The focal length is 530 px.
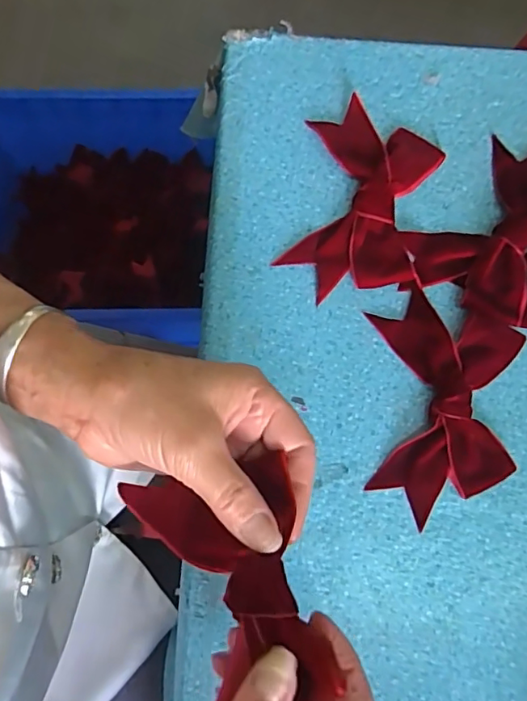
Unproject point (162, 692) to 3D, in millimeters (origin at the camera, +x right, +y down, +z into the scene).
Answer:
(-73, 249, 377)

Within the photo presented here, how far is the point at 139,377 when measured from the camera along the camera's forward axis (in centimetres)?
23.8

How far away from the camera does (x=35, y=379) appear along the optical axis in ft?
0.833

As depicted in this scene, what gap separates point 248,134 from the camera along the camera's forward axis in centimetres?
38.7

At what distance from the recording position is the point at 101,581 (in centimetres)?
39.2

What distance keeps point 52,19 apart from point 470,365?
1360 mm

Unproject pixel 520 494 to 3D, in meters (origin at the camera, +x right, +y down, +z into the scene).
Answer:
(0.162, 0.091, 0.336)

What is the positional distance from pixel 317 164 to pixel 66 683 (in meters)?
0.400

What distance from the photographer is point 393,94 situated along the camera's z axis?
0.399m

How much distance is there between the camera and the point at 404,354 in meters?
0.353

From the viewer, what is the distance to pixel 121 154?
1.088m

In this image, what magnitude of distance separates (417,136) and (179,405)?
0.274 metres

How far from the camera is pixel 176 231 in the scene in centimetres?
101.8

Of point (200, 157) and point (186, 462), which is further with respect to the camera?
point (200, 157)

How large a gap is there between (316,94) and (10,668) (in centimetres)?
39.7

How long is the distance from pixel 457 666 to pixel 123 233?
3.107ft

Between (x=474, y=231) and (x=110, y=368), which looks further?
(x=474, y=231)

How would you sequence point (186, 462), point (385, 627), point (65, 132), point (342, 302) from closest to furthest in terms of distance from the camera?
1. point (186, 462)
2. point (385, 627)
3. point (342, 302)
4. point (65, 132)

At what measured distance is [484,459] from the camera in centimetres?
33.4

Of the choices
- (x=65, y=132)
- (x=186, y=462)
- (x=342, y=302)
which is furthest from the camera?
(x=65, y=132)

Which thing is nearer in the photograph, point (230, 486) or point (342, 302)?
point (230, 486)

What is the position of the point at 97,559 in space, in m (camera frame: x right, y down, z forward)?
(-0.127, 0.160, 0.400)

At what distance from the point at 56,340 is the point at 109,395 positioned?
0.044 meters
